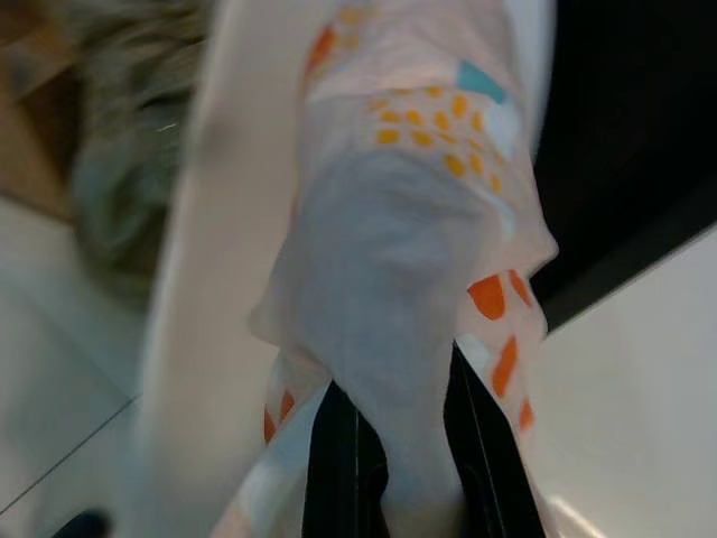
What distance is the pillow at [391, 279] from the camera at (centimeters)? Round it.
8 cm from the camera.
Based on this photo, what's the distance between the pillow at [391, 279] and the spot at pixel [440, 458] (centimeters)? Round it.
Estimated: 3 cm.
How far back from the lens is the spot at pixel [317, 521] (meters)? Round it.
It's about 0.06 m away.
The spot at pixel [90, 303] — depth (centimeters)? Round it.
Close to 91 cm.
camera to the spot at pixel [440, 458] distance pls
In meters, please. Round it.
Depth: 0.07 m.
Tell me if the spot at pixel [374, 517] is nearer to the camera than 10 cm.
Yes.
